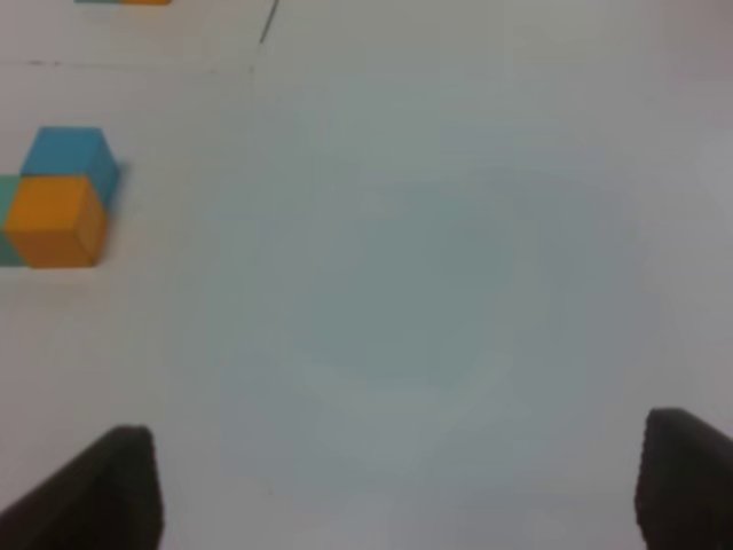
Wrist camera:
Question: How far forward, along the gripper's axis, is the orange block at (54, 228) from the tips of the jaws?
A: 6.5 inches B: 11.8 inches
Answer: B

Question: Looking at the gripper, is the teal block at (8, 182) off to its left or its right?
A: right B: left
Answer: B

Question: How far do I need to slide sideways to line up with the blue block at (62, 151)?
A: right: 7.4 inches B: left: 7.4 inches
Answer: B

Question: is the orange block at (54, 228) more right than the gripper fingers
A: No B: Yes
Answer: A

Question: From the fingertips, how far forward (along the gripper axis) is the teal block at (8, 182)?
A: 12.9 inches B: 22.6 inches C: 7.4 inches
Answer: A

Question: tcp to the blue block at (62, 151) along the approach axis, how far
A: 13.8 inches B: 6.7 inches C: 3.3 inches D: 28.5 inches
Answer: A

